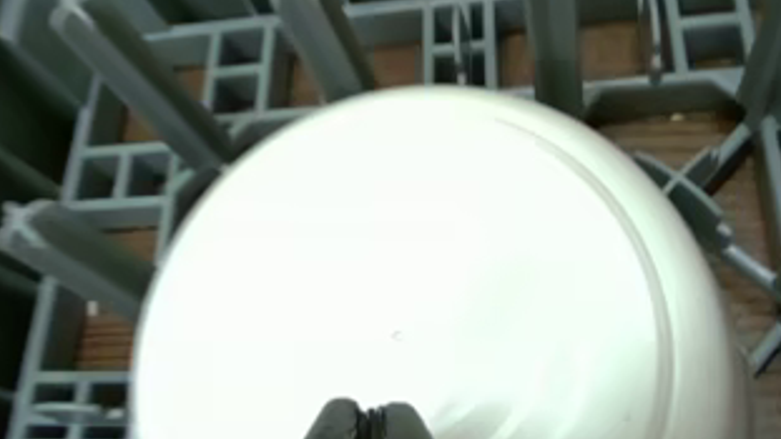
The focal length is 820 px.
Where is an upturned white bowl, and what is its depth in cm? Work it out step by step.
Pixel: (435, 324)
Opposite edges: (140, 328), (739, 353)
Size in pixels = √((739 − 140)² + (353 − 328)²) = 600 px
True size ≈ 9.4 cm
Distance = focal length × true size / size in pixels = 820 × 9.4 / 600 = 12.8 cm
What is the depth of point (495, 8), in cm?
24.5
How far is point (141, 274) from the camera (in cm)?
18.8
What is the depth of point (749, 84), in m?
0.204
